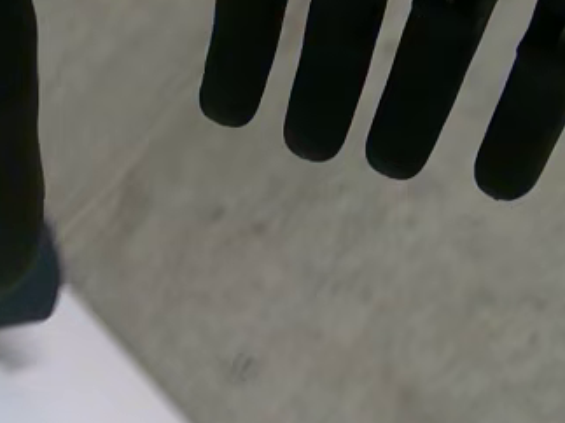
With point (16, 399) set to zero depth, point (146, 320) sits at 19.2 cm.
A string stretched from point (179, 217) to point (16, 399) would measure 23.7 cm.
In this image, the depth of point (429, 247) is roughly 56.7 cm.
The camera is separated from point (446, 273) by 56.2 cm.
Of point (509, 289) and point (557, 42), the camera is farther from point (509, 289).
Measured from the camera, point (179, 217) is 61.9 cm away.
